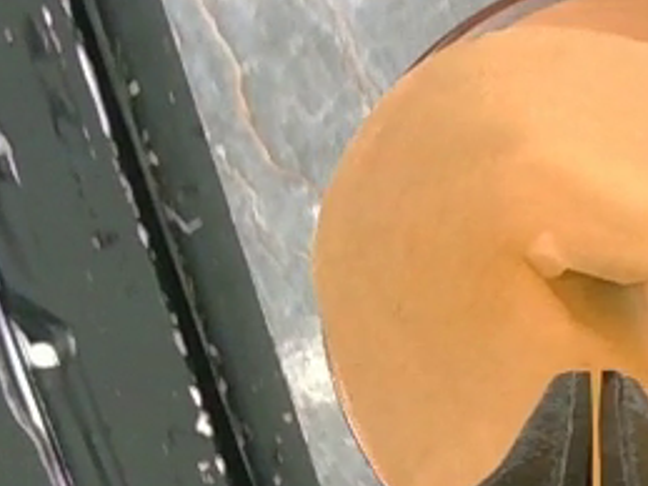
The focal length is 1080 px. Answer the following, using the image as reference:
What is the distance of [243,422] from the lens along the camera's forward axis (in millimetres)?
437

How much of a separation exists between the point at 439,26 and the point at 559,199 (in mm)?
199

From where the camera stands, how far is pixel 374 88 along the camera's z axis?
398mm

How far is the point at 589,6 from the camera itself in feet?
0.550

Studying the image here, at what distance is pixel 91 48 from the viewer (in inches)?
16.71

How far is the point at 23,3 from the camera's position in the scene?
0.426 m

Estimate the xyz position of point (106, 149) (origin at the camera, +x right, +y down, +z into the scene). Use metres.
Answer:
(-0.075, -0.034, 0.428)

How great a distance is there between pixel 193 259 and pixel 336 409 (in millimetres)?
78

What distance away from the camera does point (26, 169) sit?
0.435 meters

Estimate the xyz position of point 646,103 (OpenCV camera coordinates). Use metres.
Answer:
(0.053, -0.023, 0.171)

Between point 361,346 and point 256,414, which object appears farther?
point 256,414

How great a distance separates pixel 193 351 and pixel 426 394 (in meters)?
0.249

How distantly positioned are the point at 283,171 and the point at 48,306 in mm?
103

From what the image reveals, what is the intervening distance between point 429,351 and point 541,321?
0.032 meters

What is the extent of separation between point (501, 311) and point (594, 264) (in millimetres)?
22

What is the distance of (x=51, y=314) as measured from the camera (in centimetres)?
44.0

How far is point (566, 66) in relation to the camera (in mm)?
172

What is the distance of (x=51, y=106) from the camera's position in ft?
1.411

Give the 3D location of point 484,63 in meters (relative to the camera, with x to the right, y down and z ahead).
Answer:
(0.026, -0.029, 0.175)

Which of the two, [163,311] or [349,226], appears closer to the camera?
[349,226]
